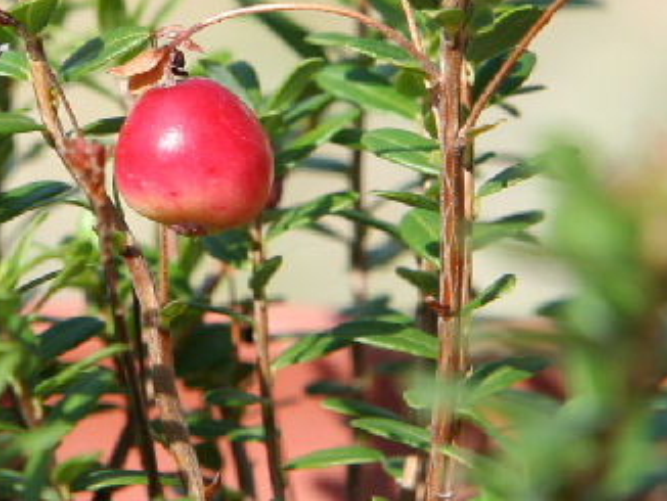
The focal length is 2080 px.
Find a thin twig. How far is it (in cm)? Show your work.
Pixel: (322, 9)
Opposite edges: (187, 29), (430, 60)
Size in the image = sqrt((430 - 187)^2 + (60 - 29)^2) = 245 px
True size ≈ 2.2 cm
Depth = focal length * true size / size in the image = 2080 * 2.2 / 245 = 18.7 cm
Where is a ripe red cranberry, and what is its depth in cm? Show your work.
Pixel: (193, 158)
Opposite edges: (127, 117), (264, 201)
Size in the image = sqrt((264 - 127)^2 + (201 - 117)^2) = 161 px
True size ≈ 1.5 cm
Depth = focal length * true size / size in the image = 2080 * 1.5 / 161 = 19.4 cm
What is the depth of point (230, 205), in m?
0.199
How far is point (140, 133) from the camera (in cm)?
20.1
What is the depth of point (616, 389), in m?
0.133
